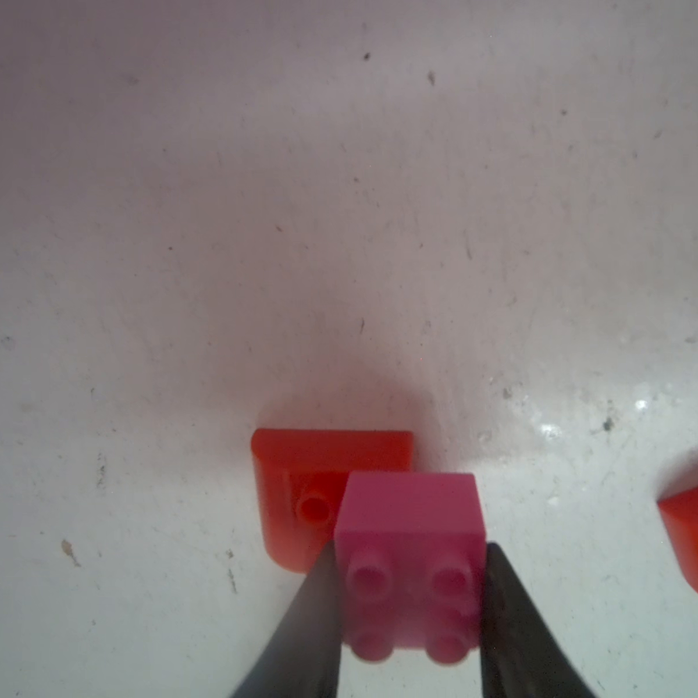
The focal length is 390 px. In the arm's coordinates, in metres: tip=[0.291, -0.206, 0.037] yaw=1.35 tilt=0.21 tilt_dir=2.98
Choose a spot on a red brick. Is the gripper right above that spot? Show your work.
Red brick: pixel (291, 484)
Going straight down, the gripper lands at: (405, 564)
Error right in the image ≈ -0.031 m
Error up in the image ≈ 0.013 m
Image right, in the arm's axes = (cos(yaw), sin(yaw)) = (cos(1.35), sin(1.35)) = (0.219, 0.976)
Image up, in the arm's axes = (-sin(yaw), cos(yaw)) = (-0.976, 0.219)
Move = error right · image right + error up · image up = -0.031 · (0.219, 0.976) + 0.013 · (-0.976, 0.219) = (-0.019, -0.027) m
New position = tip + move = (0.291, -0.206) + (-0.019, -0.027) = (0.272, -0.233) m
Length of the move = √((-0.019)² + (-0.027)²) = 0.033 m
Lined up (within 0.02 m)? 0.033 ≥ 0.02, so no
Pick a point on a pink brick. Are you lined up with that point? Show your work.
Pink brick: pixel (410, 513)
Going straight down, the gripper lands at: (405, 564)
Error right in the image ≈ 0.001 m
Error up in the image ≈ 0.020 m
Image right, in the arm's axes = (cos(yaw), sin(yaw)) = (cos(1.35), sin(1.35)) = (0.219, 0.976)
Image up, in the arm's axes = (-sin(yaw), cos(yaw)) = (-0.976, 0.219)
Move = error right · image right + error up · image up = 0.001 · (0.219, 0.976) + 0.020 · (-0.976, 0.219) = (-0.019, 0.005) m
New position = tip + move = (0.291, -0.206) + (-0.019, 0.005) = (0.272, -0.201) m
Length of the move = √((-0.019)² + 0.005²) = 0.01965 m
Lined up (within 0.02 m)? 0.01965 < 0.02, so yes
